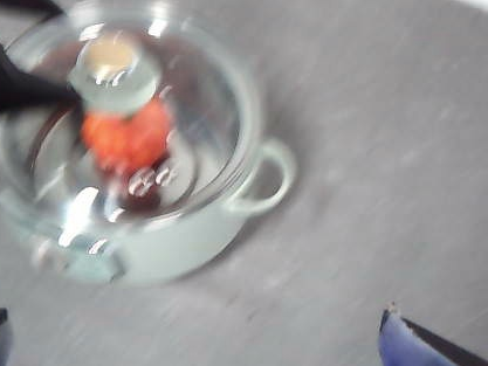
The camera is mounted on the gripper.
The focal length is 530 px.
1. Does the end effector have to travel left to line up with the pumpkin at 128,138? Reply YES or NO.
YES
2. How far in front of the tool tip does the pumpkin at 128,138 sit along the gripper's pointing direction, ignoring sideways offset?
In the pointing direction, the distance still to close between the jaws and the pumpkin at 128,138 is 33.9 centimetres.
